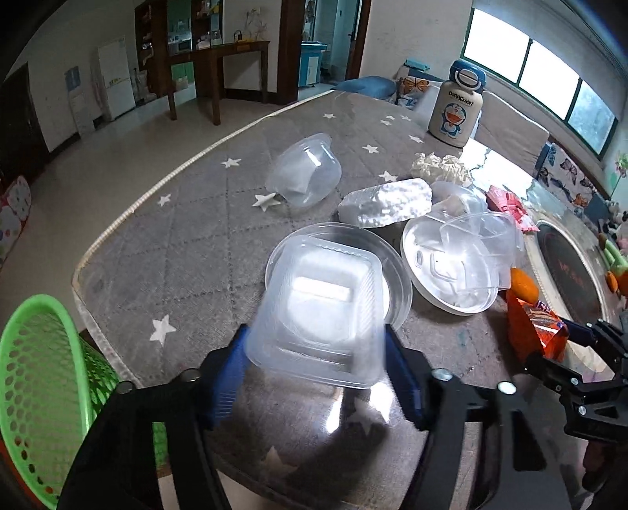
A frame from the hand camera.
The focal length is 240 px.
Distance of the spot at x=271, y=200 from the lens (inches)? I'd estimate 8.5 in.
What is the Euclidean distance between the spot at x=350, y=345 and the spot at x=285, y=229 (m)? 0.106 m or so.
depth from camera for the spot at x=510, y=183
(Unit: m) Close to 0.332 m.
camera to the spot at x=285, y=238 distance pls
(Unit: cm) Roughly 18.9 cm from the viewpoint.
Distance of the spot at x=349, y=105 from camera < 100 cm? Yes
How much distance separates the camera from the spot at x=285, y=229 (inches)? It's roughly 7.7 in from the lens.
